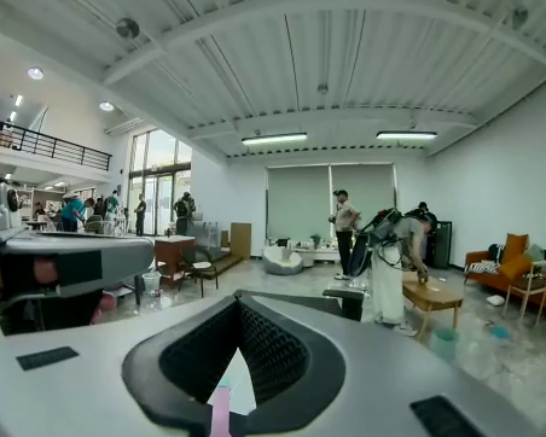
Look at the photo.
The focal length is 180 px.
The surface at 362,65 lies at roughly 1.76 m from the camera.
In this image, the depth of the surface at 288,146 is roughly 4.51 m.
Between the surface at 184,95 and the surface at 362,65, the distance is 2.48 m.
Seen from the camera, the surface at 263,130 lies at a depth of 3.62 m.
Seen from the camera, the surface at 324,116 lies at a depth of 2.80 m.
